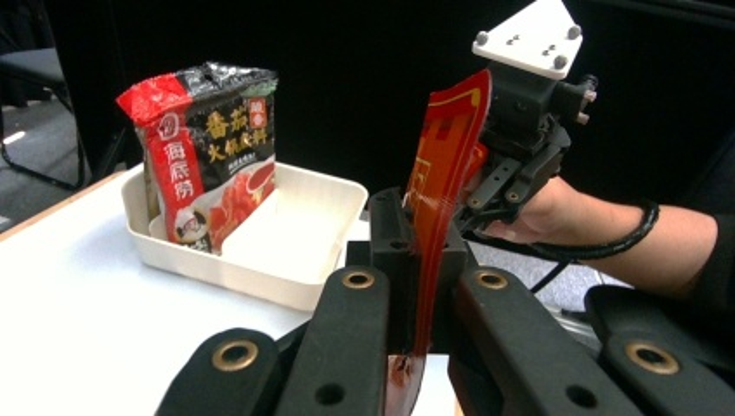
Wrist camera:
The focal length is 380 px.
Input: What would you say the width of the packet is? I need it in inches. Format: JSON
Output: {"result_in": 5.2}
